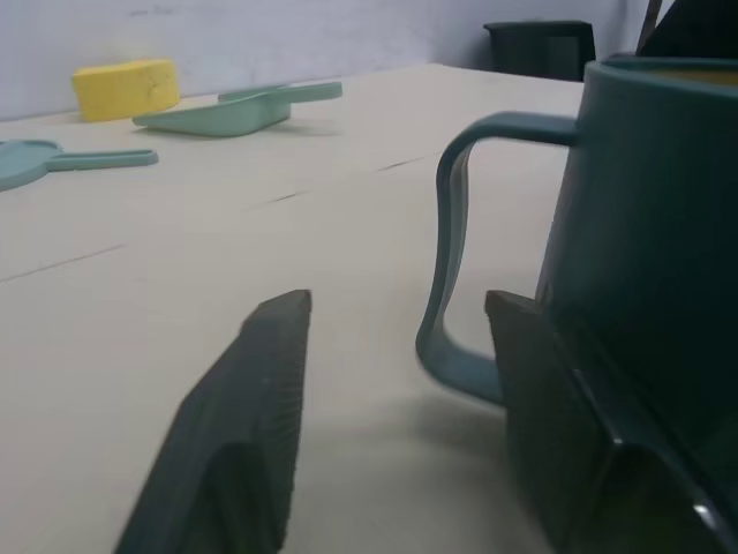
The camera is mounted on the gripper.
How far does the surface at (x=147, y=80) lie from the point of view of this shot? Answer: Roughly 0.508 metres.
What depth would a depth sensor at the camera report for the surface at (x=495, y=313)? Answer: 0.106 metres.
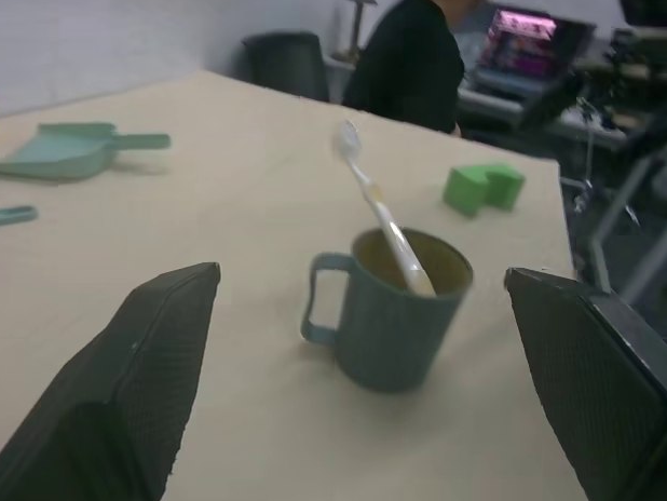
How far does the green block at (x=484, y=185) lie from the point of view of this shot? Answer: Roughly 0.524 metres.
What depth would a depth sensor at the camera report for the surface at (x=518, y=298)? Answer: 0.096 metres.
